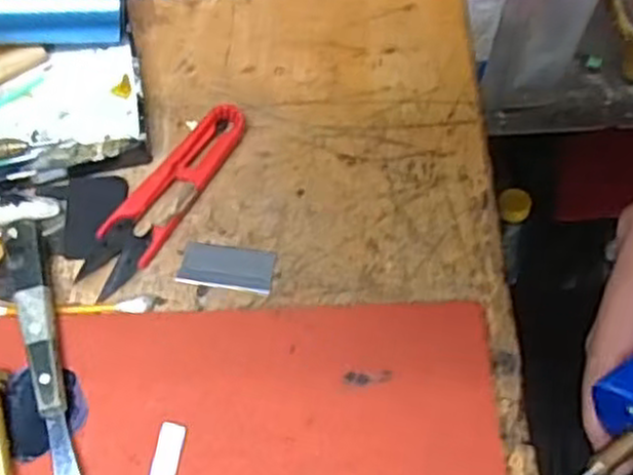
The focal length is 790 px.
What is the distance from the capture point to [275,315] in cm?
30.6

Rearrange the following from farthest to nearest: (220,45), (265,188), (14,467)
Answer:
(220,45) → (265,188) → (14,467)

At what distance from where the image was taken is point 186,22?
0.386 meters

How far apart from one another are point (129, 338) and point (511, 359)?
14.5cm

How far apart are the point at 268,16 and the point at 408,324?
17.4 centimetres

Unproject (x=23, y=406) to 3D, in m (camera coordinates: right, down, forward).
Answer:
(-0.111, 0.064, 0.286)

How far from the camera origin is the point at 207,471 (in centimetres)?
27.7

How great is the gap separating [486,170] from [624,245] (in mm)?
69

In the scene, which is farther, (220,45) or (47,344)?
(220,45)

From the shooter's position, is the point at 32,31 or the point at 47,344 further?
the point at 32,31

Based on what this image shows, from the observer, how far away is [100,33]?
363mm

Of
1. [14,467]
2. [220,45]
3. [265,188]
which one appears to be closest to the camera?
[14,467]

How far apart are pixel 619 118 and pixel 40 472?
0.457m

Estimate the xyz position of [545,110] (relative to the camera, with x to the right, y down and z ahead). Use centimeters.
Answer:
(15.7, -8.8, 57.4)

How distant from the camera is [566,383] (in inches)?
18.54

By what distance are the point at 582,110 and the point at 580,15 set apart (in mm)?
96

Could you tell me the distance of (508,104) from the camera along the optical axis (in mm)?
567

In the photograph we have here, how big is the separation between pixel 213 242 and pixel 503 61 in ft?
0.906

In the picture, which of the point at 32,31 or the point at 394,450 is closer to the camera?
the point at 394,450

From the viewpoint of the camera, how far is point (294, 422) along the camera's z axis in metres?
0.285

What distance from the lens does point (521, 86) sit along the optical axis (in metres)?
0.553

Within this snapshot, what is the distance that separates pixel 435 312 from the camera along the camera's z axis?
0.307 metres

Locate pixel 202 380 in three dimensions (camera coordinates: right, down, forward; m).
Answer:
(-0.043, 0.054, 0.293)
